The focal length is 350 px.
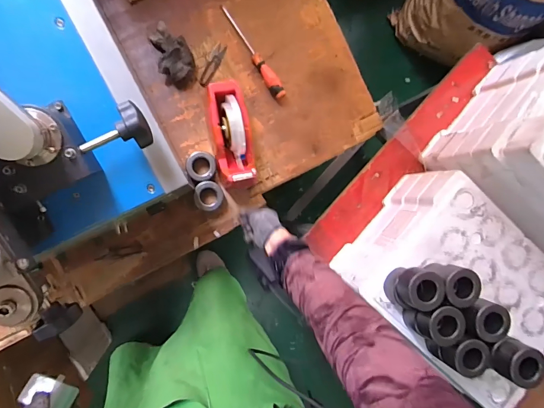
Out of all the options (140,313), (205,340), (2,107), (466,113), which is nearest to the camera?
(2,107)

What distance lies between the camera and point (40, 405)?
0.405 metres

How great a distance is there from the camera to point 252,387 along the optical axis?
0.497 metres

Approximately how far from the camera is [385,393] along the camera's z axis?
0.961 feet

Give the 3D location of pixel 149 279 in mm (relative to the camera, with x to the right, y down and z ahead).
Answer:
(-476, 291, 1330)

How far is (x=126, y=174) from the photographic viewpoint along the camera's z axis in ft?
1.724

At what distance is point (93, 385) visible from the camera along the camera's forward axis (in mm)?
1008

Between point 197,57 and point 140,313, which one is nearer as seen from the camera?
point 197,57

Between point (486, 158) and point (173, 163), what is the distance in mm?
527

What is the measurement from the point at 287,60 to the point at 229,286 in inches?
20.73

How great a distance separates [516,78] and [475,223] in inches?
12.43

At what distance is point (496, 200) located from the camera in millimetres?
680

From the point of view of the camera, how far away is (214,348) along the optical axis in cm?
56.6

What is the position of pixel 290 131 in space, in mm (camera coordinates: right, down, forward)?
(38, -158, 772)

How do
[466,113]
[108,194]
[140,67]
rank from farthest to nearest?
[466,113], [140,67], [108,194]

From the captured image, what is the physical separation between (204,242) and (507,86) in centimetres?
69.5

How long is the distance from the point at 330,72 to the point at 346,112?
0.094 metres

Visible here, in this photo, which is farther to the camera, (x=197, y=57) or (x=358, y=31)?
(x=358, y=31)

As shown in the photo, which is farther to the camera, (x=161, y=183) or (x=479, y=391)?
(x=479, y=391)

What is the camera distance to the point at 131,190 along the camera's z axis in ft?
1.747

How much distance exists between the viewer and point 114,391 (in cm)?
67.5

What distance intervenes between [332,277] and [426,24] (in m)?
1.224

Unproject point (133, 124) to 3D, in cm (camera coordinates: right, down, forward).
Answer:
(-18.2, -10.4, 45.1)
